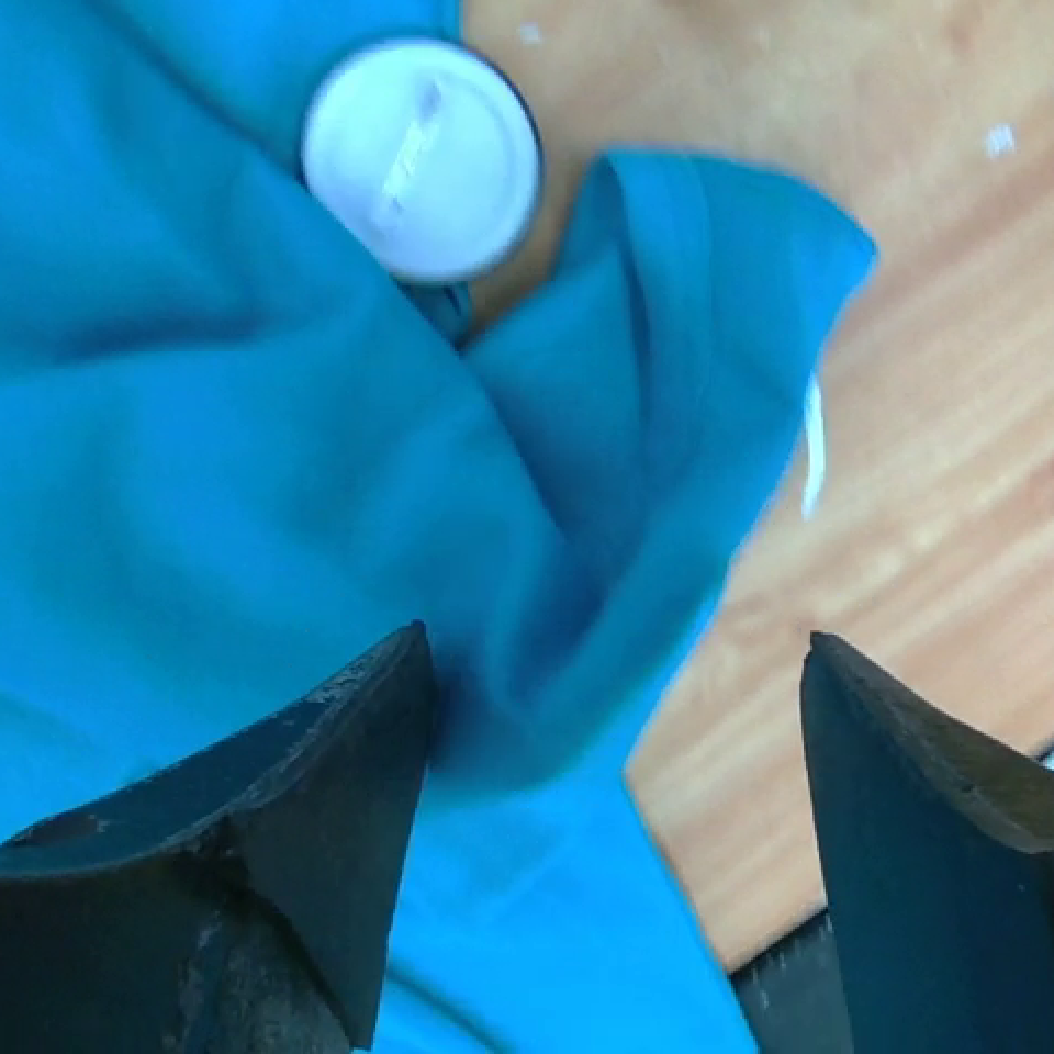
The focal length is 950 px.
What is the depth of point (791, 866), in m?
0.252
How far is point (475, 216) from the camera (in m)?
0.182
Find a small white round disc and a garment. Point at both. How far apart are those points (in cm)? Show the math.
Small white round disc: pixel (418, 154), depth ≈ 17.6 cm
Garment: pixel (99, 455), depth ≈ 17.3 cm
Difference across the image ≈ 8.0 cm
Depth difference = 17.6 - 17.3 = 0.3 cm
Distance = √(difference across the image² + depth difference²) = √(8.0² + 0.3²) = 8.0 cm
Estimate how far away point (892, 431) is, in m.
0.212
